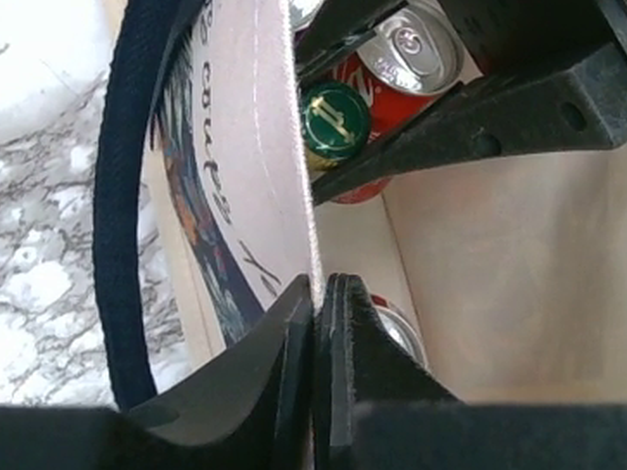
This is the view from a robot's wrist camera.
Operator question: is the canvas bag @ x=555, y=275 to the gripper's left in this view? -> no
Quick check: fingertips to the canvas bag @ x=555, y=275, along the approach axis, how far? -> Still 9.5 centimetres.
